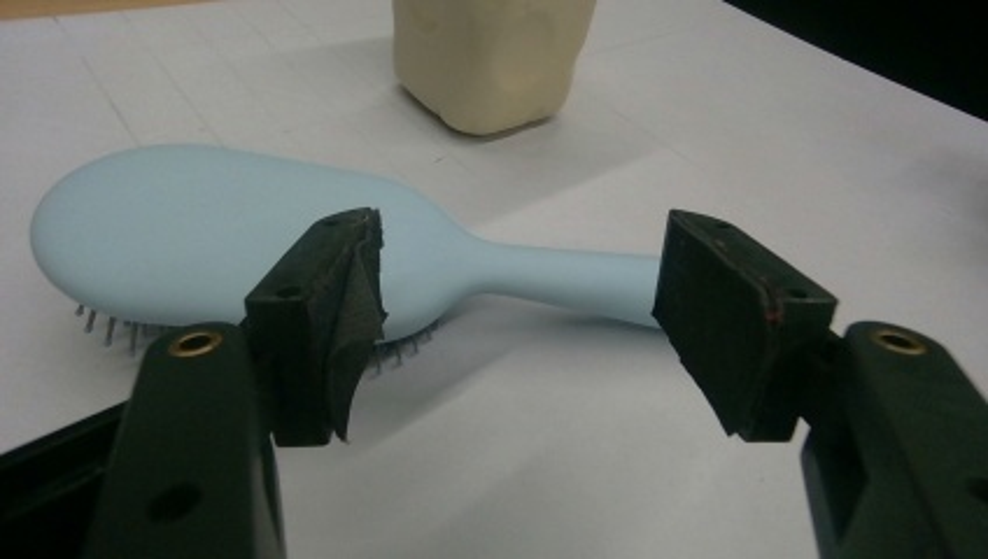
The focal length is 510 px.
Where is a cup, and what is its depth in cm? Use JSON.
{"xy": [495, 59], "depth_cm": 23.0}
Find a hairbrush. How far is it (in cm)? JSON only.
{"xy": [234, 238], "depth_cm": 14.2}
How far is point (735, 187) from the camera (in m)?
0.280
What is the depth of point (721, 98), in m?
0.352
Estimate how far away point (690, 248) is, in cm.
9.8
